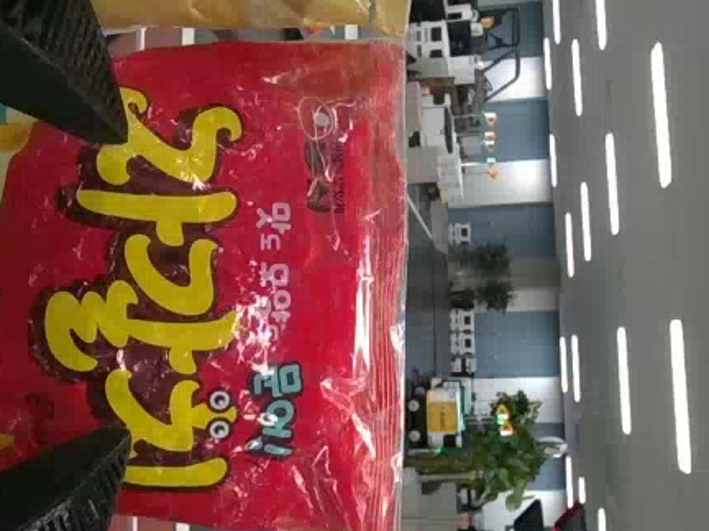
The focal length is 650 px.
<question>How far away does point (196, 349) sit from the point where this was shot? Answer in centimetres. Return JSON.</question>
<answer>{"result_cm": 19.4}</answer>
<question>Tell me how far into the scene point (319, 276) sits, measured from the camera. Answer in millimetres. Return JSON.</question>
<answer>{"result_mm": 207}</answer>
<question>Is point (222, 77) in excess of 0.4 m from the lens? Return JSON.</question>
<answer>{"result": false}</answer>
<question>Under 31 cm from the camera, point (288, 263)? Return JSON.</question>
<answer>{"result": true}</answer>
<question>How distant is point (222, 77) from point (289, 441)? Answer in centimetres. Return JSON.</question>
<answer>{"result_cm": 12.0}</answer>
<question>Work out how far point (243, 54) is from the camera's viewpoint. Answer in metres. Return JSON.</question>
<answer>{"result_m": 0.219}</answer>
